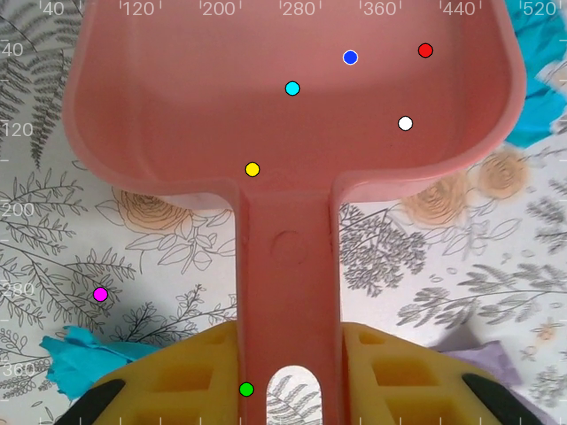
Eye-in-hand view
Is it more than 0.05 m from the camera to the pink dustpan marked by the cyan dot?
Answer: Yes.
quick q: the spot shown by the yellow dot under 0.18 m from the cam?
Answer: Yes.
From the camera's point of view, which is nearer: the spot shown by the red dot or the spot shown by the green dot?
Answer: spot shown by the green dot
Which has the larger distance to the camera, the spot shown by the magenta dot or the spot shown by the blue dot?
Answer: spot shown by the magenta dot
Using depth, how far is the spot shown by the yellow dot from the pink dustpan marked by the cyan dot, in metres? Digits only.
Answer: 0.032
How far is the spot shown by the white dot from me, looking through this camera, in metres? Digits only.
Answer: 0.119
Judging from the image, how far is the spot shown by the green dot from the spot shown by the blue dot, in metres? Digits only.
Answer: 0.110
